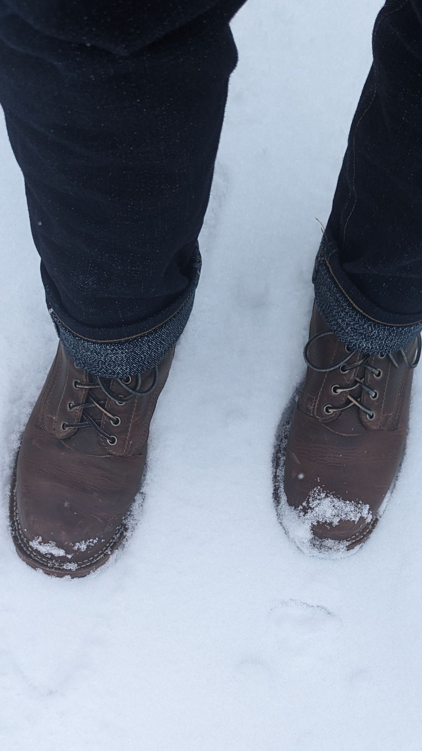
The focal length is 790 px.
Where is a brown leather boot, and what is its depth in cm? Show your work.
Pixel: (80, 465)
Edges: (46, 571), (109, 380)
Span in the image = √((109 - 46)² + (571 - 380)²) = 201 px
Actual span ≈ 18.9 cm
Depth = focal length × actual span / span in the image = 790 × 18.9 / 201 = 74.3 cm
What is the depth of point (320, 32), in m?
0.938
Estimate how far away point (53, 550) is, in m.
0.744
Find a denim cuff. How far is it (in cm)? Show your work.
Pixel: (131, 345)
Edges: (74, 362), (188, 318)
Span in the image = √((188 - 74)² + (362 - 318)²) = 122 px
Actual span ≈ 10.2 cm
Depth = focal length × actual span / span in the image = 790 × 10.2 / 122 = 66.0 cm
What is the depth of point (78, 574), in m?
0.760
